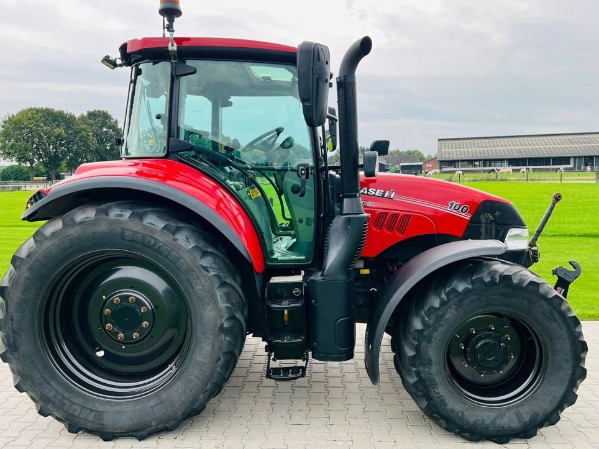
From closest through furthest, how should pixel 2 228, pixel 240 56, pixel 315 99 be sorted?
pixel 315 99
pixel 240 56
pixel 2 228

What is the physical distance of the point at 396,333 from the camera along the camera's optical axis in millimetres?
3001

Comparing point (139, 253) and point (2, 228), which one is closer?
point (139, 253)

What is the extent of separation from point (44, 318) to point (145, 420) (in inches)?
36.4

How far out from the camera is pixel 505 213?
3.37 m

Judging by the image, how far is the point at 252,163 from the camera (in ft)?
10.1

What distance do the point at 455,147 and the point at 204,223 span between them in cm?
6704

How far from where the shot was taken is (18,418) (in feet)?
10.3

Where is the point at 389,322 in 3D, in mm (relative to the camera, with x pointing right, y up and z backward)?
(645, -696, -3247)

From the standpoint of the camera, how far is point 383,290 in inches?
120

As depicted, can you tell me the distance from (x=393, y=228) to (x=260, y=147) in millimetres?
1114

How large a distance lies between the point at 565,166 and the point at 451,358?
228ft

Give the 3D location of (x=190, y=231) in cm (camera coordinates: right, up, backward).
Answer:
(-67, -5, -279)

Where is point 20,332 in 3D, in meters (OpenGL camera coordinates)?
(-1.73, -0.67, -2.81)

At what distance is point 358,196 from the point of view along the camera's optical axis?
117 inches

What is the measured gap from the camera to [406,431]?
9.61ft

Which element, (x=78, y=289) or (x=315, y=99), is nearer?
(x=315, y=99)

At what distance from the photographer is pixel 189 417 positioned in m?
2.90

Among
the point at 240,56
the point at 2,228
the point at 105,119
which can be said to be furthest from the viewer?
the point at 105,119

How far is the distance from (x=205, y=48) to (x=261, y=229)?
1.23 m

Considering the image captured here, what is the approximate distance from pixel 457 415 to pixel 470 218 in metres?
1.35

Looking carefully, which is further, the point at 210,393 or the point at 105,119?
the point at 105,119

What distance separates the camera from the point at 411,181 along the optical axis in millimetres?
3345
